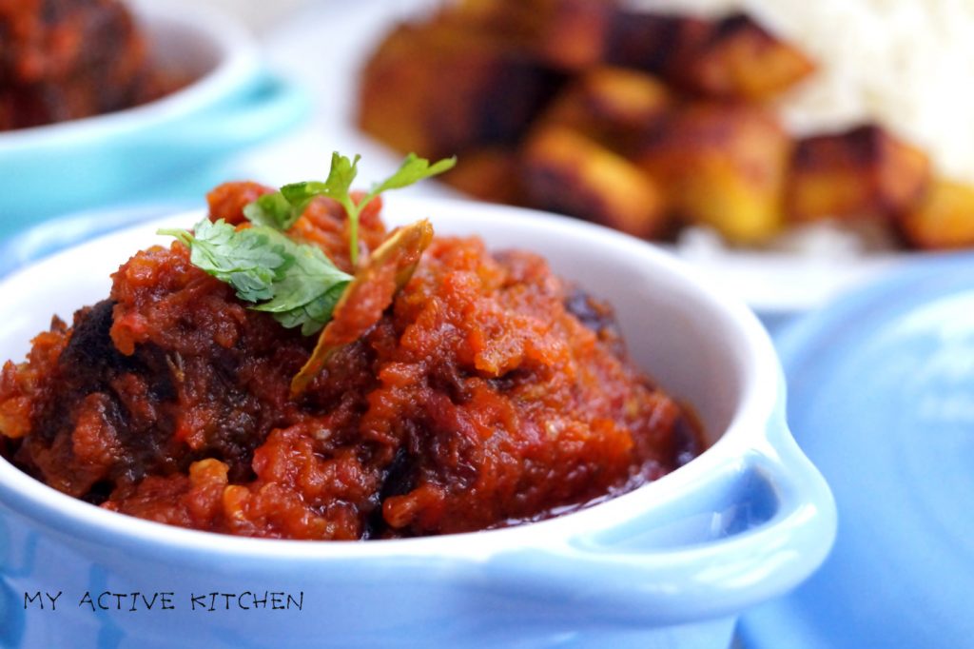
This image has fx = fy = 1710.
Operator: Which is closer: the bowl handle seen at x=693, y=542, the point at x=889, y=346?
Robot: The bowl handle seen at x=693, y=542.
Operator: Which is closer: the green parsley sprig seen at x=284, y=257, the point at x=818, y=322?
Robot: The green parsley sprig seen at x=284, y=257.
Operator: What's the 3D distance the cilantro leaf seen at x=340, y=192 to the bowl handle seen at x=693, y=542?
Robot: Approximately 6.7 centimeters.
Operator: What's the straight distance from the point at x=889, y=346 over to the green parsley sprig seen at x=284, y=257?
Robot: Approximately 12.6 centimeters.
Operator: Please verify whether the lens is less than 45 centimeters from the cilantro leaf seen at x=340, y=192.
Robot: Yep.
Operator: Depth of the point at x=352, y=489 from the viewer?
Robot: Approximately 22.6 centimeters.
Operator: What distance separates the point at x=184, y=367 from the camera?
Robot: Approximately 22.8 centimeters.
Operator: I'd like to know the distance between the point at x=184, y=367 and the point at x=352, y=489.
Robot: Approximately 2.8 centimeters.
